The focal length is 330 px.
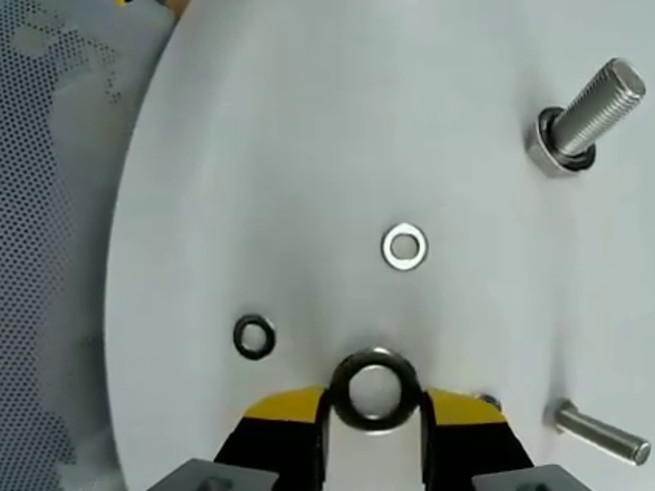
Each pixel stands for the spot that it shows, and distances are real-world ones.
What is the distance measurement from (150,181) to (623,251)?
0.247 metres

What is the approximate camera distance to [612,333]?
0.359ft

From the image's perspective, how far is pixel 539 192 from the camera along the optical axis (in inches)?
5.02

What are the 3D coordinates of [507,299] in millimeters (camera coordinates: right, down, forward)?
(74, 23, 121)

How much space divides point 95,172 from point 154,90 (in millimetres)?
61

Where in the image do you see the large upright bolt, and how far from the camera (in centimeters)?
[575,124], 9.8 centimeters

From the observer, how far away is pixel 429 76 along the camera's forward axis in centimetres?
14.6

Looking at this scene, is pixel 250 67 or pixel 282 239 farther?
pixel 250 67

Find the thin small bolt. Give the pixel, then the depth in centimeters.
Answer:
(601, 432), 7.0 centimeters

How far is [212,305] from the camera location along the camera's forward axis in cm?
13.6

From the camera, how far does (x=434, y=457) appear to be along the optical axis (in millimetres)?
67

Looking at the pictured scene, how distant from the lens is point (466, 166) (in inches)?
5.28

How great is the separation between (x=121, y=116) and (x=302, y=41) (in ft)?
0.399

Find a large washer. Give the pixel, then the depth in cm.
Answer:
(373,391), 12.1 cm

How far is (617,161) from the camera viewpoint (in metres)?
0.124

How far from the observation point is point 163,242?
145 mm

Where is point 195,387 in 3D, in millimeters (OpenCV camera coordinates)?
(-61, 63, 130)

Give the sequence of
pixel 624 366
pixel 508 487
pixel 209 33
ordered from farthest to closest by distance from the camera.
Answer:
1. pixel 209 33
2. pixel 624 366
3. pixel 508 487

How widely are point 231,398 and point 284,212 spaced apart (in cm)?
8.4

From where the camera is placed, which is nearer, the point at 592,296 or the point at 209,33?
the point at 592,296
